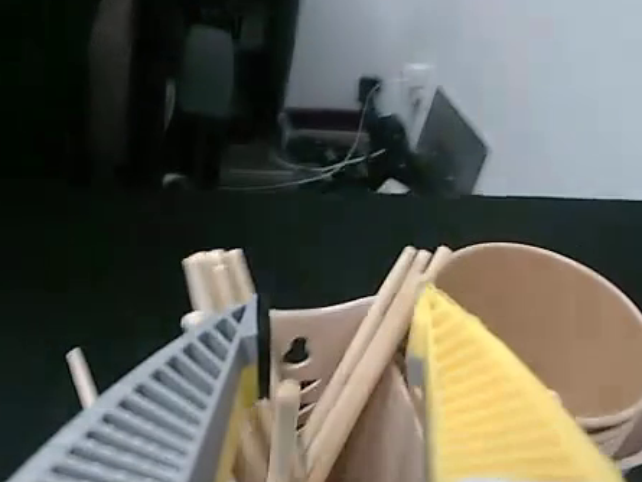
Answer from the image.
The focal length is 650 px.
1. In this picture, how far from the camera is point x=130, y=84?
Approximately 0.592 meters.
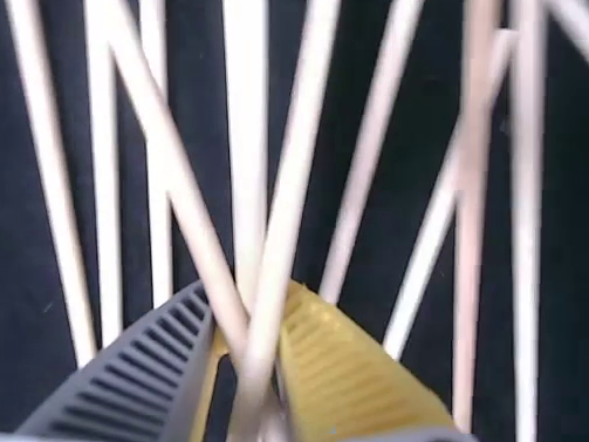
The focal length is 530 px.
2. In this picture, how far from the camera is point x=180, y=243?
Approximately 0.159 meters.
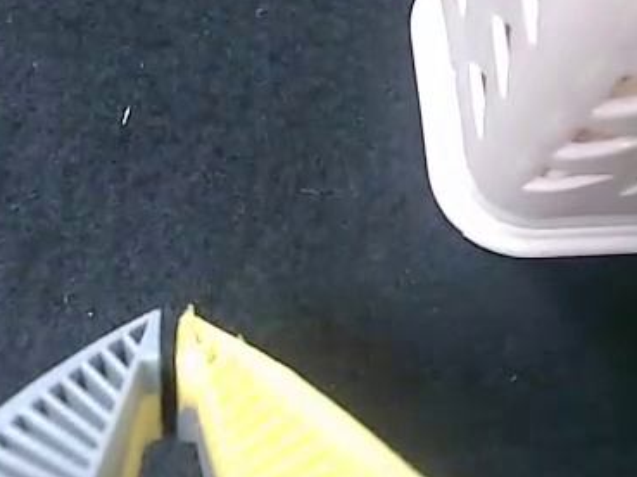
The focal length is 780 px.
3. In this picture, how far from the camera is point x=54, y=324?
Approximately 0.163 meters.
